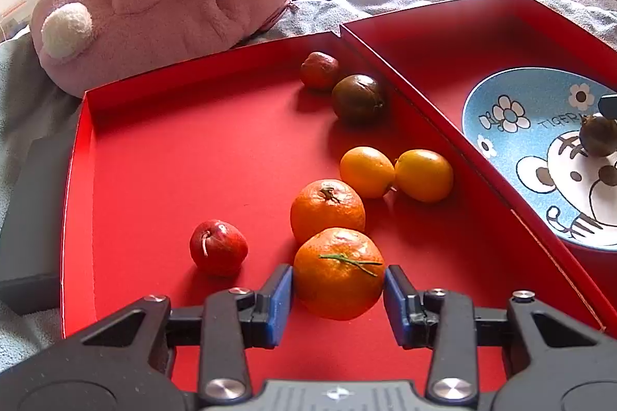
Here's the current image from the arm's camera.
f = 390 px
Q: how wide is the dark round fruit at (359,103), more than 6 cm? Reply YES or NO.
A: NO
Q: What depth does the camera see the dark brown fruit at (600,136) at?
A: about 27.6 cm
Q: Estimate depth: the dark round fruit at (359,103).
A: about 27.6 cm
